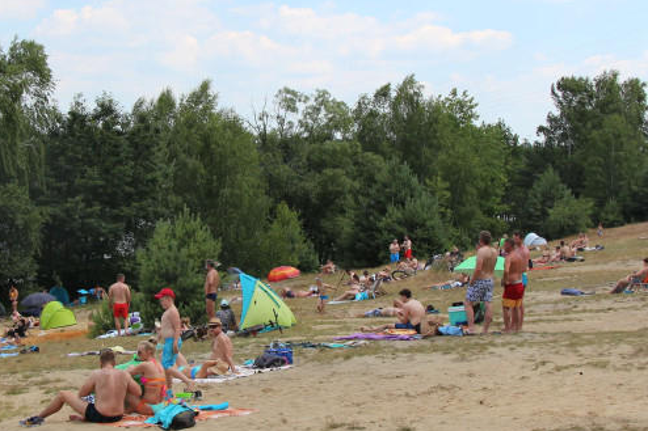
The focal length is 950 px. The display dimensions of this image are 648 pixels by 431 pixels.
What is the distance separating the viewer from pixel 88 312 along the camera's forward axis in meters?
33.5

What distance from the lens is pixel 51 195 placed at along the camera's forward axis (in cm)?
4297

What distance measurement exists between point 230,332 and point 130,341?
8.28 feet

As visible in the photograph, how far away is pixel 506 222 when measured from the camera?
219 feet

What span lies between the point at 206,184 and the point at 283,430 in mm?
41096

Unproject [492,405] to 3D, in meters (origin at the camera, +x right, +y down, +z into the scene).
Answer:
(1.89, 2.16, 10.96)

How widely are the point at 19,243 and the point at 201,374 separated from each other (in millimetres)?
26147

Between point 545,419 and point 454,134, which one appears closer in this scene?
point 545,419

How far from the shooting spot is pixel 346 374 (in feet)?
44.9

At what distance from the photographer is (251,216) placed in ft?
167

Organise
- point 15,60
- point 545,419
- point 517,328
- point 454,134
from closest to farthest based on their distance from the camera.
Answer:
point 545,419
point 517,328
point 15,60
point 454,134

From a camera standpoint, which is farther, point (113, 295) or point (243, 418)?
point (113, 295)

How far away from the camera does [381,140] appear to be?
66.8 meters

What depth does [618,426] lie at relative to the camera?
9146 millimetres

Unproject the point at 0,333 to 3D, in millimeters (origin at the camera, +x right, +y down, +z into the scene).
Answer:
(-7796, 2850, 22133)

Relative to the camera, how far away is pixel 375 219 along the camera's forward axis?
4787 cm

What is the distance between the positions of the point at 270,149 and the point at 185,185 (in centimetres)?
1309

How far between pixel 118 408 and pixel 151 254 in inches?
445

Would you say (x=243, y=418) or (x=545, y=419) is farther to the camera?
(x=243, y=418)

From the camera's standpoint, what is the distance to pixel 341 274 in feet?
116

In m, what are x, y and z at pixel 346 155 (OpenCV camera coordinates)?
(1.43, -3.96, 62.90)

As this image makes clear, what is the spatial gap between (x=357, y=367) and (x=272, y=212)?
148 ft

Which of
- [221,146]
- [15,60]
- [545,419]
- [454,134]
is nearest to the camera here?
[545,419]
